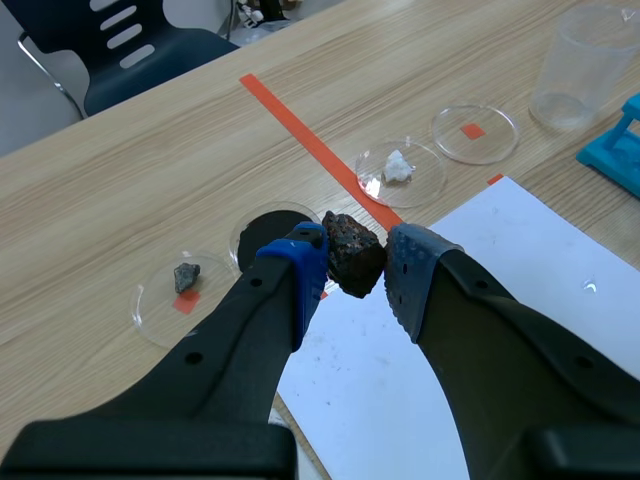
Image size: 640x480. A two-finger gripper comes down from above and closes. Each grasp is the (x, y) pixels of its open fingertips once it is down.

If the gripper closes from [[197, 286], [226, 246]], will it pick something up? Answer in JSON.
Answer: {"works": false, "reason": "finger_hits_object"}

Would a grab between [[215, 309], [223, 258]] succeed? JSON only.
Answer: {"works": false, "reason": "misses"}

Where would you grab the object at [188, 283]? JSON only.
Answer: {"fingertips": [[169, 283], [212, 282]]}

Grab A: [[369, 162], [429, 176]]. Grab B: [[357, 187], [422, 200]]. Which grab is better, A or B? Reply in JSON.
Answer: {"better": "A", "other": "misses"}

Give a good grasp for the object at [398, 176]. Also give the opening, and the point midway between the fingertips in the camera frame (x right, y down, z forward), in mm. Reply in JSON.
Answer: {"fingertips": [[376, 165], [420, 176]], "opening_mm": 46, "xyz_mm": [76, -77, 397]}

